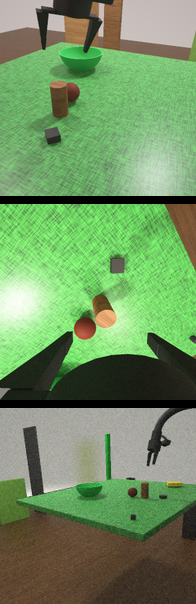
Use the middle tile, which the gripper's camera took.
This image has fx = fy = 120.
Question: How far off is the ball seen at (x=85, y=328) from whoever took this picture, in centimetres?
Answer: Approximately 27.6 cm.

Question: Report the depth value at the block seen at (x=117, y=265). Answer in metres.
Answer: 0.261 m from the camera.

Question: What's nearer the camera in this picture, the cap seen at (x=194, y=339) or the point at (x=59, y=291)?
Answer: The point at (x=59, y=291) is closer to the camera.

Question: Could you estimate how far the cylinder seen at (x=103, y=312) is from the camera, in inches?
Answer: Around 8.9 in.

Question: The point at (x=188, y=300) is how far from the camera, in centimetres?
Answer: The point at (x=188, y=300) sits about 34.5 cm away.

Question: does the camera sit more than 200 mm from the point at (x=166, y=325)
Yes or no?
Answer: yes

